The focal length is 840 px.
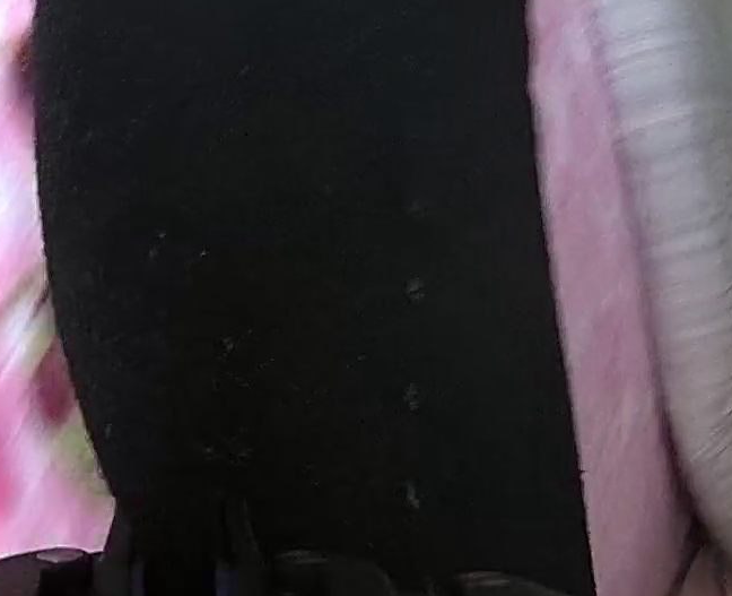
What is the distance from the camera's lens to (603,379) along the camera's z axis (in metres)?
0.704

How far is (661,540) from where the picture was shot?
88.6 centimetres

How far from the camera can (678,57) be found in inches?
33.79

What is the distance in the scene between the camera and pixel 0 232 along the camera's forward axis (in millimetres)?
204

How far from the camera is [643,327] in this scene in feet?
2.892

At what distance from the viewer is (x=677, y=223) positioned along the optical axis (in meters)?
0.891

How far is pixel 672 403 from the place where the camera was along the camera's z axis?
0.932 meters
